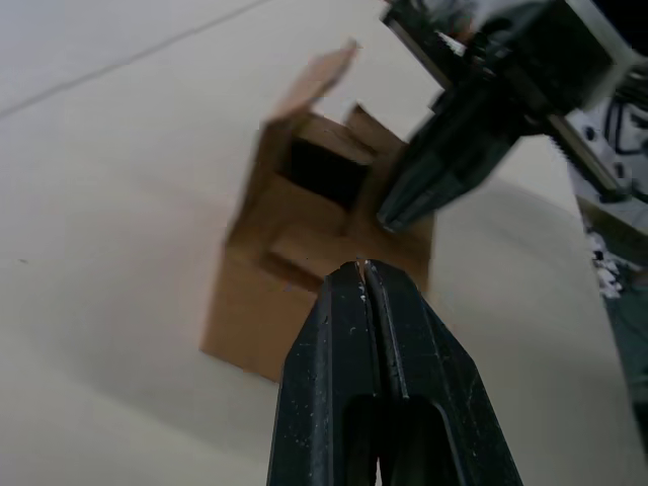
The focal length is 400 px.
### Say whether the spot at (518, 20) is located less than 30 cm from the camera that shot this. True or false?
True

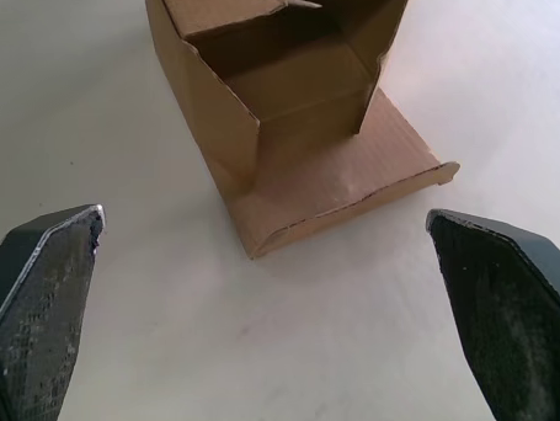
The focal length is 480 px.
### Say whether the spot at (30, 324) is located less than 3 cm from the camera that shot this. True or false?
False

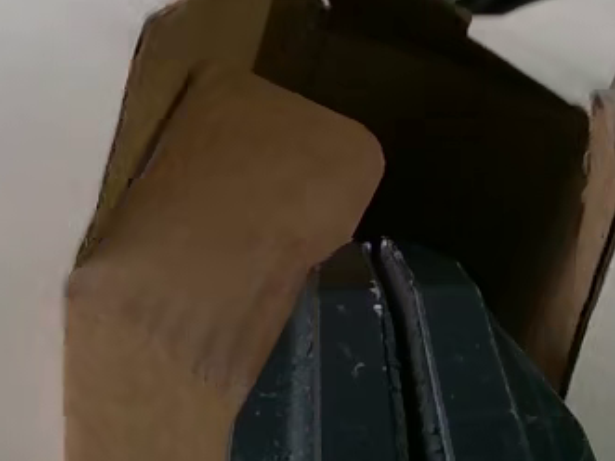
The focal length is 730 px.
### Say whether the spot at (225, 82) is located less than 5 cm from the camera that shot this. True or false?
False

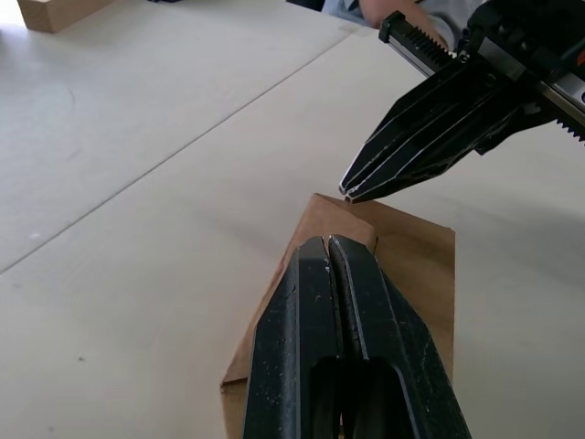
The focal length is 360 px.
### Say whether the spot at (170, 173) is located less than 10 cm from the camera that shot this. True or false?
False

